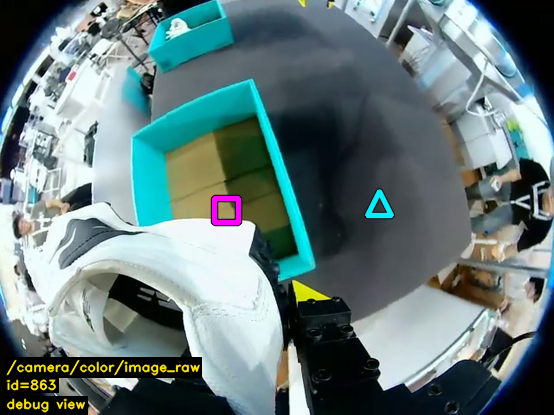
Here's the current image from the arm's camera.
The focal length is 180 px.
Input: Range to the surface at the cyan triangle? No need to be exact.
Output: ~16 inches
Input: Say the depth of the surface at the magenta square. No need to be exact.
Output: ~16 inches
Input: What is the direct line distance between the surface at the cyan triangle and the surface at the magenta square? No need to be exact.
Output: ~15 inches
